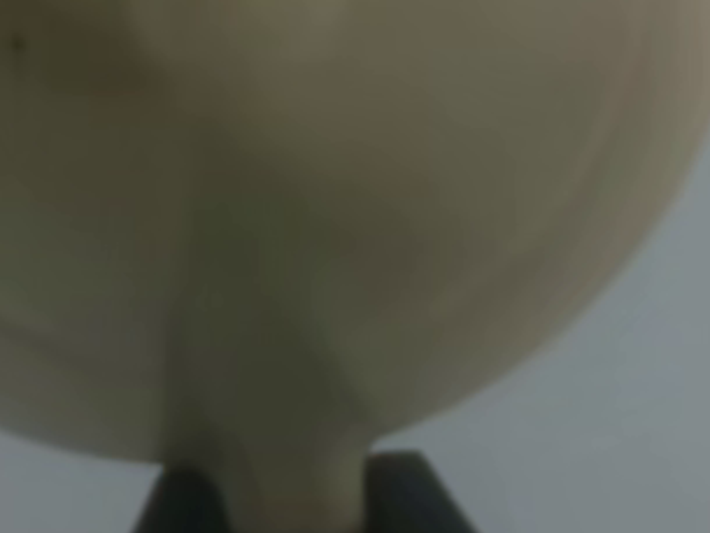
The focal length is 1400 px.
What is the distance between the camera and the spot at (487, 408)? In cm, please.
47.3
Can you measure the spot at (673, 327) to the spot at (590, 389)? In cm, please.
3.3
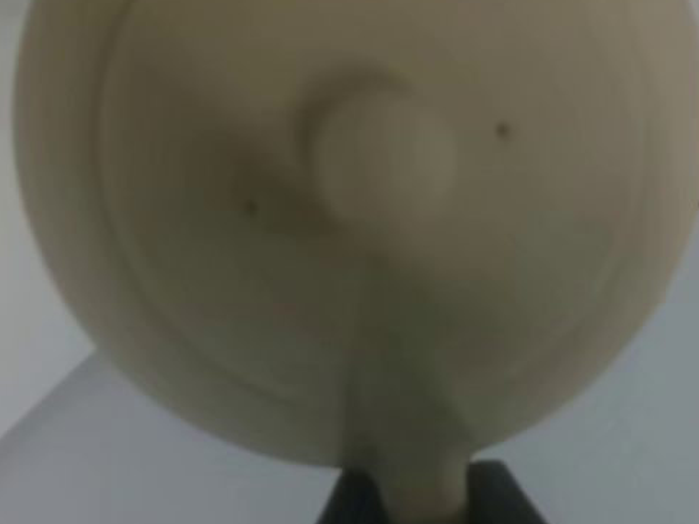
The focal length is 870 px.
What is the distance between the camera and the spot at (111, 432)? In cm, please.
51.8
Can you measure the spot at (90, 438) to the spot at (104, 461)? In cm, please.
1.6
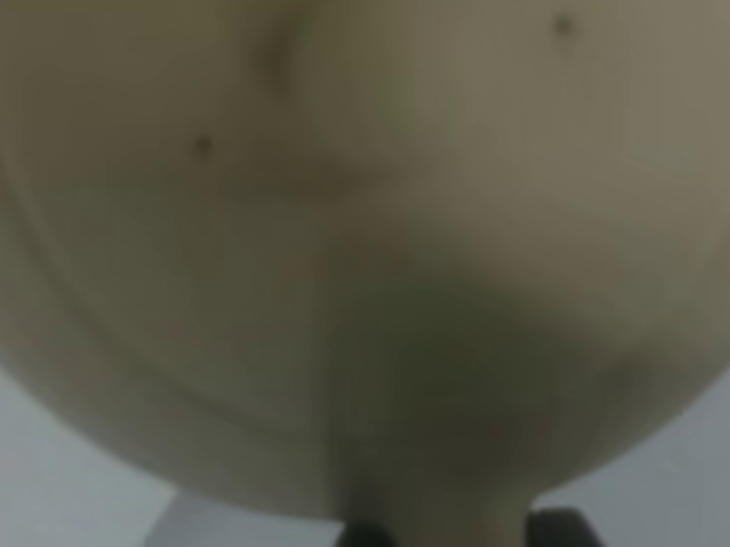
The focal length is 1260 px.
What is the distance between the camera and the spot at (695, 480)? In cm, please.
38.3
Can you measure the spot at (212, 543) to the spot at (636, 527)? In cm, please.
16.1
